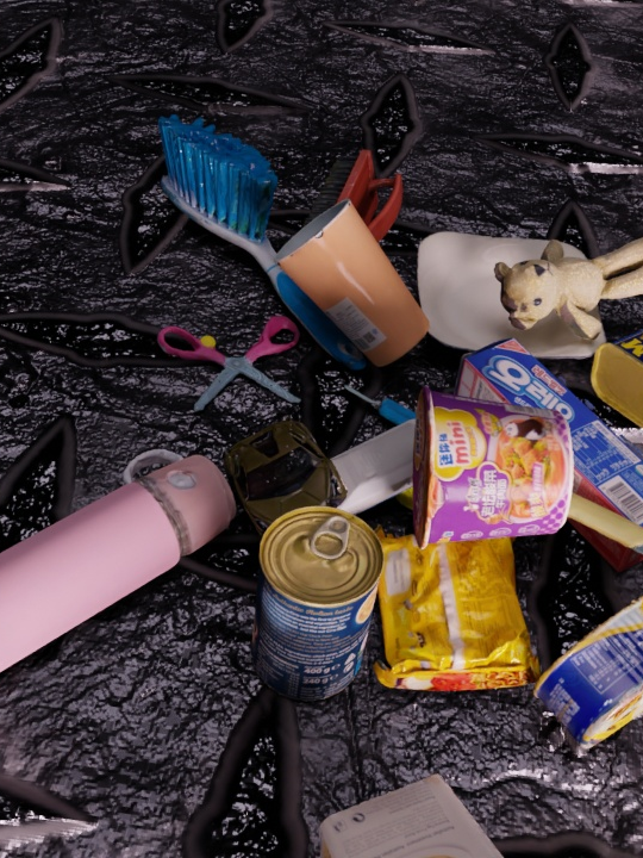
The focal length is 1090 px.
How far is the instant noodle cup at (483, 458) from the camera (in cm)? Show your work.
Edges: (412, 467), (574, 467)
Physical span parallel to the image plane ≈ 10.9 cm
Span in the image = 574 - 412 = 162 px
Depth = focal length * physical span / span in the image = 1090 * 10.9 / 162 = 73.3 cm
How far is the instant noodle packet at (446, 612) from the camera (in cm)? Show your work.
Edges: (373, 668), (539, 668)
Physical span parallel to the image plane ≈ 11.4 cm
Span in the image = 539 - 373 = 166 px
Depth = focal length * physical span / span in the image = 1090 * 11.4 / 166 = 74.9 cm
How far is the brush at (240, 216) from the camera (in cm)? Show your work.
Edges: (165, 162), (366, 360)
Physical span parallel to the image plane ≈ 25.1 cm
Span in the image = sqrt((366 - 165)^2 + (360 - 162)^2) = 282 px
Depth = focal length * physical span / span in the image = 1090 * 25.1 / 282 = 97.0 cm
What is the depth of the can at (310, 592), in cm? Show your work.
Edges: (324, 507), (311, 700)
Physical span parallel to the image plane ≈ 12.3 cm
Span in the image = sqrt((324 - 311)^2 + (700 - 507)^2) = 193 px
Depth = focal length * physical span / span in the image = 1090 * 12.3 / 193 = 69.5 cm
